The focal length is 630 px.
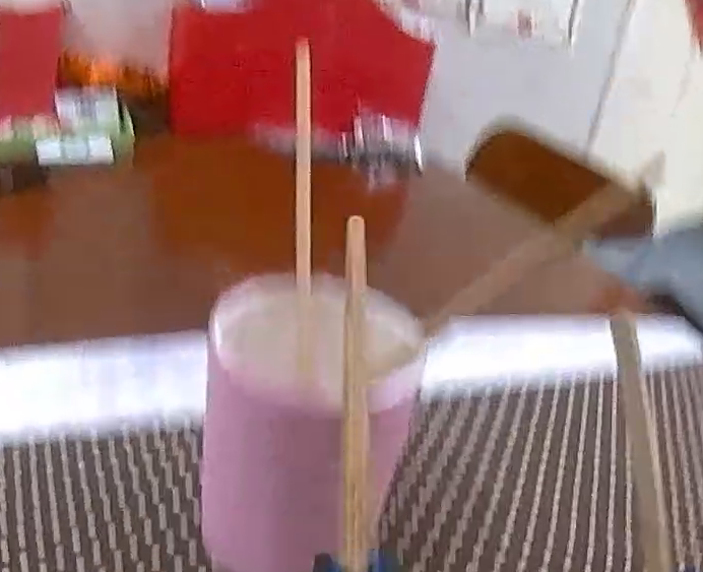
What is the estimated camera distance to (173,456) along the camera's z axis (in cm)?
29.6

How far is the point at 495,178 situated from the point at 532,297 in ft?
1.884

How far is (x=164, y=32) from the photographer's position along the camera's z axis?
97.7 cm

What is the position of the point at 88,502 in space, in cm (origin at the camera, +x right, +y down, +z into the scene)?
(-12.1, 9.5, 25.6)

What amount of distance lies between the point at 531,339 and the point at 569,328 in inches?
2.44

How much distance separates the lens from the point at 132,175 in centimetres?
69.7

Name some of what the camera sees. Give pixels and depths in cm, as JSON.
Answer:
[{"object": "pink cylindrical cup", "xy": [304, 438], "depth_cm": 20.1}]

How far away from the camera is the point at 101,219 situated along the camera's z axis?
0.561 metres

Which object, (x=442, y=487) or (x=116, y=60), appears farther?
(x=116, y=60)

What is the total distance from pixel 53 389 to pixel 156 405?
63mm

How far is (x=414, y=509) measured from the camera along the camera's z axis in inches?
11.54

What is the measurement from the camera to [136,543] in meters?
0.242

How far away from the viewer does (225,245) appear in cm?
54.6

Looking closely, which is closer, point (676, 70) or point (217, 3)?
point (217, 3)

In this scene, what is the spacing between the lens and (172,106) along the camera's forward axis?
89.7 cm

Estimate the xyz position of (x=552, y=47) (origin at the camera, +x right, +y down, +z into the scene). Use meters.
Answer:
(0.432, -0.544, 1.270)

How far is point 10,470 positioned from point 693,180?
1.979 m

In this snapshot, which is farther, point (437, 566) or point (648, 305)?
point (648, 305)
